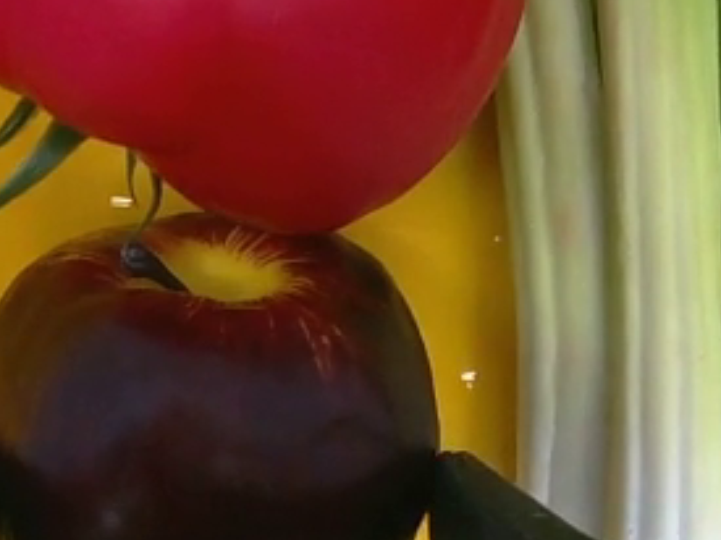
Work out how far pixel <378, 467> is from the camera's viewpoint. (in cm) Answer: 13.0cm.
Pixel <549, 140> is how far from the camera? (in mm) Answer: 158mm.
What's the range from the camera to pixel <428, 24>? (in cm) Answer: 11.8cm.
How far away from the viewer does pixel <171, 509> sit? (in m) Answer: 0.119m.
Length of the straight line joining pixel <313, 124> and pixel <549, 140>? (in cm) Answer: 5.2cm.
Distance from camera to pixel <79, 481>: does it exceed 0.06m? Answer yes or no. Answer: Yes.
